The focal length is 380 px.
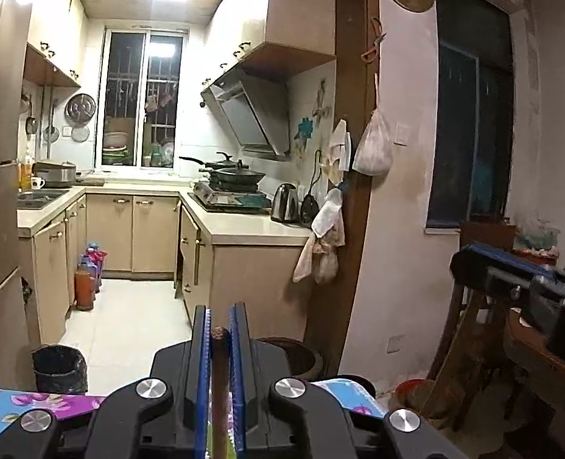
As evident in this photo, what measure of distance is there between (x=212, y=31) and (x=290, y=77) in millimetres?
1039

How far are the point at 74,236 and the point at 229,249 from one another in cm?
130.9

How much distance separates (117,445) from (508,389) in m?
2.446

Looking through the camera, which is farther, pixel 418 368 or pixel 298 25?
pixel 418 368

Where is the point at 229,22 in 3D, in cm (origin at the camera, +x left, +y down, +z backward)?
(29.6, -132.8, -214.1)

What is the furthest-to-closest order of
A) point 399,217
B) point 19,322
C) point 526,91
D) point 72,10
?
point 72,10 > point 526,91 > point 399,217 > point 19,322

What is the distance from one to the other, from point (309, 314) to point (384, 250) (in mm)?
533

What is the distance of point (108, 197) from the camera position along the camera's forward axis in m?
2.755

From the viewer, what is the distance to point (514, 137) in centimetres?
197.6

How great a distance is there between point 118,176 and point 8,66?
94.32 inches

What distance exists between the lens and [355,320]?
163.5 cm

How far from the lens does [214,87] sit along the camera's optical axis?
8.750 feet

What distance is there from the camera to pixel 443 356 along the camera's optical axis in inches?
73.72

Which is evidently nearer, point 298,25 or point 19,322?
point 19,322

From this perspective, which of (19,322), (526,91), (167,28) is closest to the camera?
(19,322)

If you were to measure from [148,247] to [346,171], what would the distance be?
201.7 centimetres

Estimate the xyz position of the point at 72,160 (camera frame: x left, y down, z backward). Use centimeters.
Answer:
(184.6, -61.5, -292.3)

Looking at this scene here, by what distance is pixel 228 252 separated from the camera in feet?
5.384

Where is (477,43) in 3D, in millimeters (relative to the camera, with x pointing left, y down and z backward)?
(-1151, -1012, -1733)

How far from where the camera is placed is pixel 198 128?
3311 millimetres

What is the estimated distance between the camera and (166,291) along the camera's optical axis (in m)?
2.855

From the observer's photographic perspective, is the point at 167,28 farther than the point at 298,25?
Yes

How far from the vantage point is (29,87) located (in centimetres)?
231.1
